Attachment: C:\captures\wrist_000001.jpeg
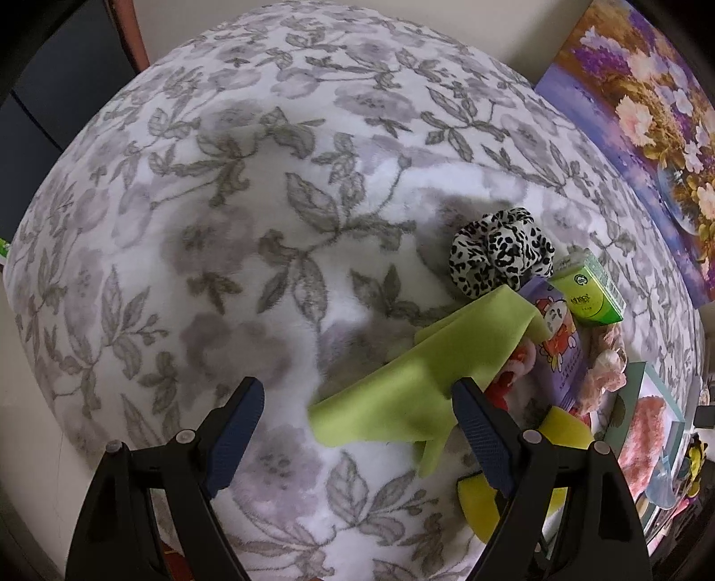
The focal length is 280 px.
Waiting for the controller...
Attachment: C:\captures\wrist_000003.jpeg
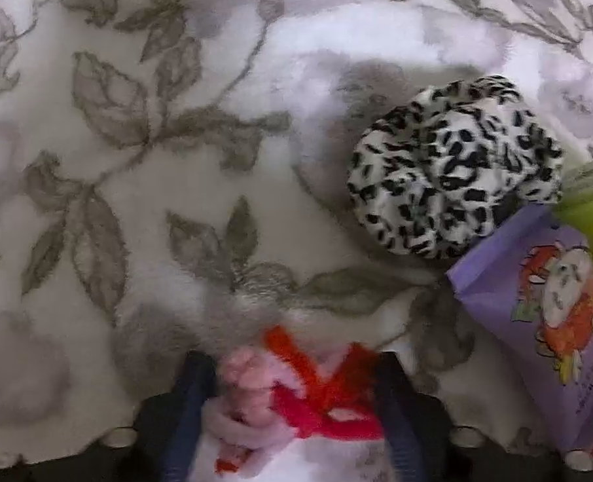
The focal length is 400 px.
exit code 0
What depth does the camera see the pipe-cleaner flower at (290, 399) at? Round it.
0.11 m
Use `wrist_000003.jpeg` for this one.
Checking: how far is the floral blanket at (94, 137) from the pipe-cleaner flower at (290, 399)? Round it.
0.11 m
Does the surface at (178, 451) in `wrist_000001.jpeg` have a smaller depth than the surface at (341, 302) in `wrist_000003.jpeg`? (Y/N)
Y
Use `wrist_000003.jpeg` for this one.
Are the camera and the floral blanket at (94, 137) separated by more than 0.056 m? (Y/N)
Y
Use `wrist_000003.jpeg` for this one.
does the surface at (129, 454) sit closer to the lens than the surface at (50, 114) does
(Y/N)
Y
